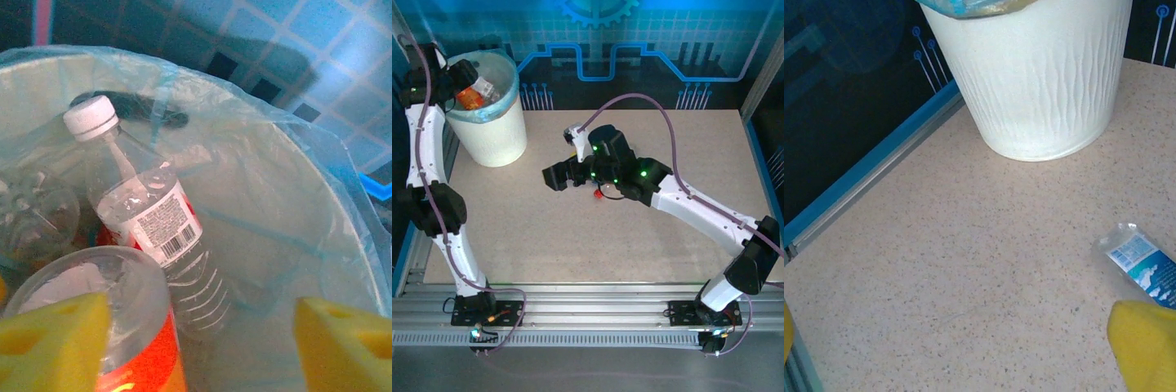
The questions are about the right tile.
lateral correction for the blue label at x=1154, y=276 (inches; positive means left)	-7.8
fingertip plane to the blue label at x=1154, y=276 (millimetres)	173
